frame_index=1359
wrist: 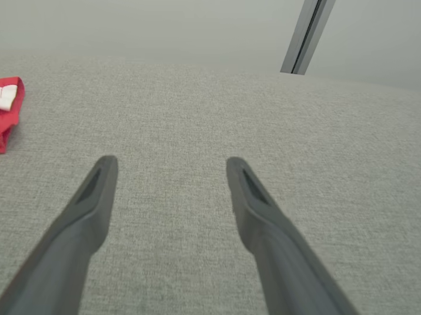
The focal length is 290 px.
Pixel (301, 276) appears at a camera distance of 6.6 cm.
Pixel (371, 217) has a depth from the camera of 21.4 cm.
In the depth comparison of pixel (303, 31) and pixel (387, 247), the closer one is pixel (387, 247).
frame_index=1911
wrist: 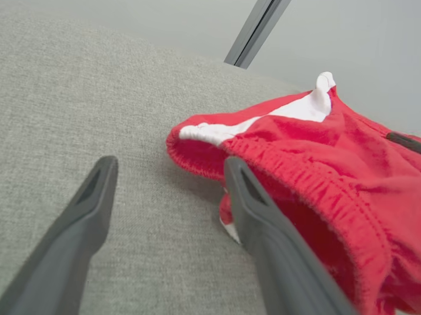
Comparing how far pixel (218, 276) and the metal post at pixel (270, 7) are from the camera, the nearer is pixel (218, 276).
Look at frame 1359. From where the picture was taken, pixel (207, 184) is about 21.0 cm away.
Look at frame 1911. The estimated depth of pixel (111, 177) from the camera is 9.3 cm.
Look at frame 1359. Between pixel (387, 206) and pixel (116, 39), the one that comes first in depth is pixel (387, 206).
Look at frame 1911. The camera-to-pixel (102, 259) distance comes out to 11.9 cm.
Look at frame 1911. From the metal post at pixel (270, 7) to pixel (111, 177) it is 63.3 cm.
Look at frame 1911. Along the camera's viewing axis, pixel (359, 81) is 77.5 cm out.
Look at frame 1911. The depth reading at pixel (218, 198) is 17.2 cm.
